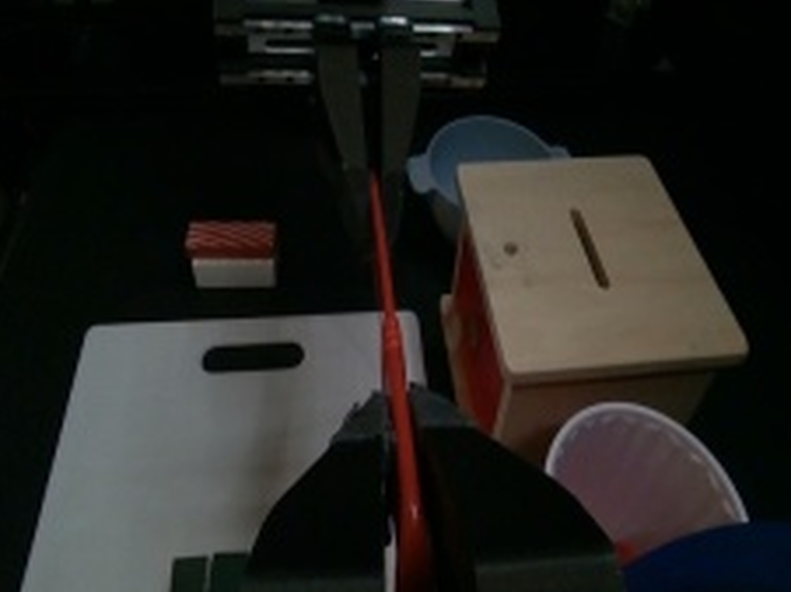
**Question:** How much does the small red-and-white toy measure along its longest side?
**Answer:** 7.2 centimetres

